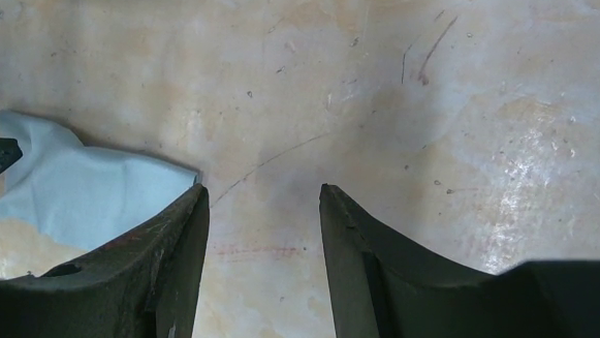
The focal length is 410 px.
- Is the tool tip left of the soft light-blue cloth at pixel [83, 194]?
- no
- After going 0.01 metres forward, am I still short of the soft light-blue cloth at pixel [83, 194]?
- yes
